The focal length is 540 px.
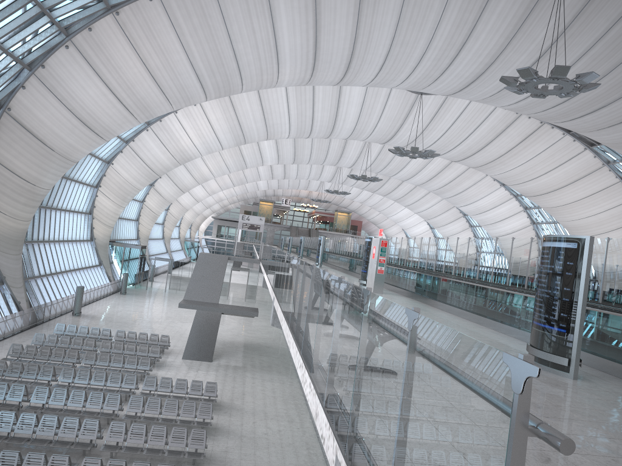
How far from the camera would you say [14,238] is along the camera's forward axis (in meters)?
28.8

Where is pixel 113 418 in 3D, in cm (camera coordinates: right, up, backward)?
(-589, -552, -1604)

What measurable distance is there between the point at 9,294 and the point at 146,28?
51.2ft

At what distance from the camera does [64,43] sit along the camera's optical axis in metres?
23.5

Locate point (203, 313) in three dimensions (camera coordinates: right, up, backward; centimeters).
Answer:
(-608, -457, -3057)

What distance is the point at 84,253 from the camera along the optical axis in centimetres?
4317

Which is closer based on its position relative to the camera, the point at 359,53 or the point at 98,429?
the point at 98,429

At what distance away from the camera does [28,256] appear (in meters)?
32.0

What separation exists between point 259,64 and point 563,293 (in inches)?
953

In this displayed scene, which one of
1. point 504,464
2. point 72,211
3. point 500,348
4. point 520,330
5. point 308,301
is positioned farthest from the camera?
point 72,211

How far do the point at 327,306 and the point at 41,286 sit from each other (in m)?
32.8

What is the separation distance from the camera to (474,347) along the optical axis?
5.71ft

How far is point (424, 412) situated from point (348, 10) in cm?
2603

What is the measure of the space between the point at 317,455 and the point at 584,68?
24274 mm

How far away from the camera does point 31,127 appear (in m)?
26.0

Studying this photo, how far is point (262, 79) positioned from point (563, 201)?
33445mm

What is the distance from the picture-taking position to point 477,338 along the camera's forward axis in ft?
32.2

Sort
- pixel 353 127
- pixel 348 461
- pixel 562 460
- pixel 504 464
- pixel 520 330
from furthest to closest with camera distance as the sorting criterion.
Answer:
pixel 353 127, pixel 520 330, pixel 562 460, pixel 348 461, pixel 504 464

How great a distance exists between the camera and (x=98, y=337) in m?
26.7

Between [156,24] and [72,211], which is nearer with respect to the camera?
[156,24]

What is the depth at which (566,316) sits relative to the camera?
7.15 meters

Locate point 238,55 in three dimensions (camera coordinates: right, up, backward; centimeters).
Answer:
(-368, 902, -2733)

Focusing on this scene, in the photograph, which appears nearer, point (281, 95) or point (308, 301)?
point (308, 301)
